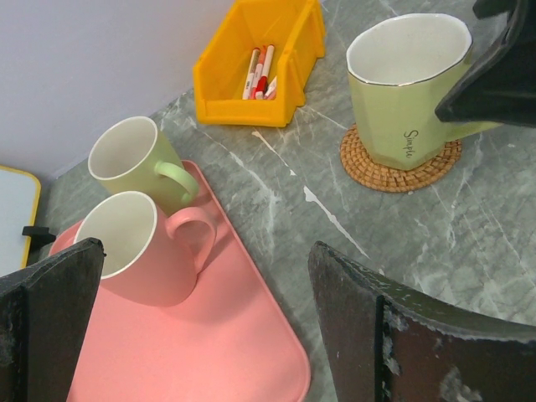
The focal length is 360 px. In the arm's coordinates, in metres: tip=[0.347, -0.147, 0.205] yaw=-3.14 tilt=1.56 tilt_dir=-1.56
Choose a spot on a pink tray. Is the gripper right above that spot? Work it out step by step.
Pink tray: pixel (233, 352)
Where the gripper would land: (298, 360)
Offset right in the picture ≈ -0.055 m
Offset up in the picture ≈ 0.012 m
Picture right, in the arm's axes = (cos(yaw), sin(yaw)) = (cos(-3.14), sin(-3.14)) = (-1.000, -0.002)
Picture up, in the arm's axes = (-sin(yaw), cos(yaw)) = (0.002, -1.000)
Move = offset right × picture right + offset up × picture up = -0.055 × (-1.000, -0.002) + 0.012 × (0.002, -1.000) = (0.055, -0.012) m
Goal = tip + move = (0.347, -0.147) + (0.055, -0.012) = (0.402, -0.159) m
Distance to move = √(0.055² + (-0.012)²) = 0.056 m
Lined up (within 0.02 m)? 0.056 ≥ 0.02, so no
